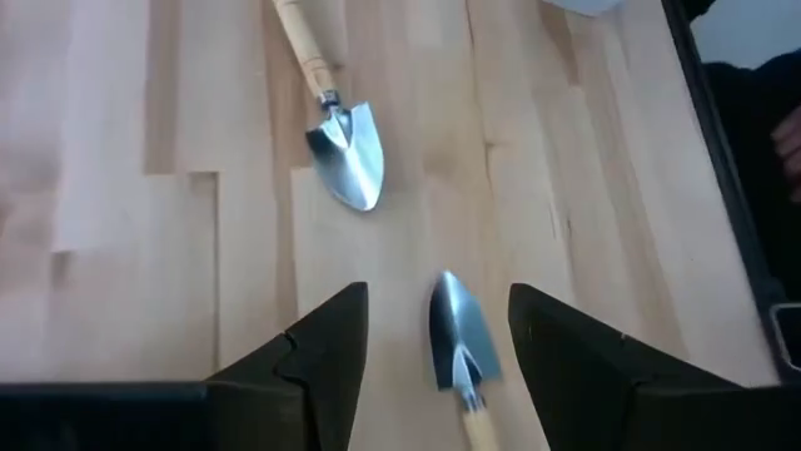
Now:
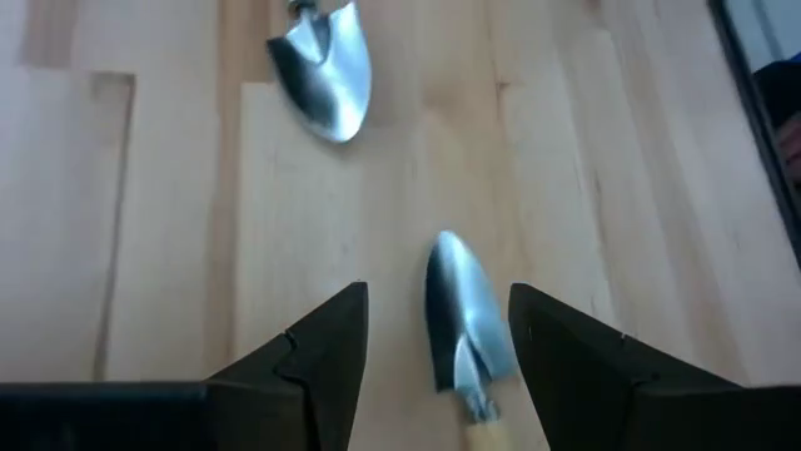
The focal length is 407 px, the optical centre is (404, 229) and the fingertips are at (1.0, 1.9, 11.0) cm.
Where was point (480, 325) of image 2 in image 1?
[472, 338]
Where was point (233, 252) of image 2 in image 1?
[294, 295]
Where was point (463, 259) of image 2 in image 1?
[458, 291]
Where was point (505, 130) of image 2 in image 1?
[491, 185]
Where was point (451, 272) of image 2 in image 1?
[449, 300]
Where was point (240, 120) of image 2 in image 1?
[292, 198]
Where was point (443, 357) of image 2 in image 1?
[443, 363]
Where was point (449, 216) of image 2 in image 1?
[447, 257]
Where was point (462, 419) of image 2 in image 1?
[460, 409]
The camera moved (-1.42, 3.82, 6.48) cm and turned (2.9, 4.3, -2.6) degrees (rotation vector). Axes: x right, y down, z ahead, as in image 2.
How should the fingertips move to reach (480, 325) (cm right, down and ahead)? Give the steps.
In image 1: (472, 338)
Lens distortion: small
Corrected for the turn = (472, 338) rotated by (-2.9, -4.3, 2.6) degrees = (436, 362)
Disparity in x = 436 - 480 = -44 px
Pixels from centre = 436 - 404 = 32 px
Depth = (focal length * move right - pixels from centre * move ahead) / disparity = (407 * (-1.42) - 32 * 6.48) / (-44) = (-577.94 - 207.36) / (-44) = -785.3 / (-44) = 17.8 cm
Right of the camera = (x - centre x) * depth / focal length = (480 - 404) * 17.8 / 407 = 3.3 cm
Down from the camera = (y - centre y) * depth / focal length = (325 - 229) * 17.8 / 407 = 4.2 cm
Offset = (right, down, depth) - fingertips = (3.3, 4.2, 17.8) - (1.0, 1.9, 11.0) = (2.3, 2.3, 6.8) cm
Between the fingers? no
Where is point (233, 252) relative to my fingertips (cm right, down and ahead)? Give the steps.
In image 1: (294, 295)
Lens distortion: small
Corrected for the turn = (294, 295) rotated by (-2.9, -4.3, 2.6) degrees = (256, 312)
Disparity in y = 312 - 252 = 60 px
Pixels from centre = 312 - 229 = 83 px
Depth = (focal length * move down - pixels from centre * move ahead) / disparity = (407 * 3.82 - 83 * 6.48) / 60 = (1554.74 - 537.84) / 60 = 1016.9 / 60 = 16.9 cm
Right of the camera = (x - centre x) * depth / focal length = (233 - 404) * 16.9 / 407 = -7.1 cm
Down from the camera = (y - centre y) * depth / focal length = (252 - 229) * 16.9 / 407 = 1.0 cm
Offset = (right, down, depth) - fingertips = (-7.1, 1.0, 16.9) - (1.0, 1.9, 11.0) = (-8.1, -0.9, 5.9) cm
Between the fingers? no
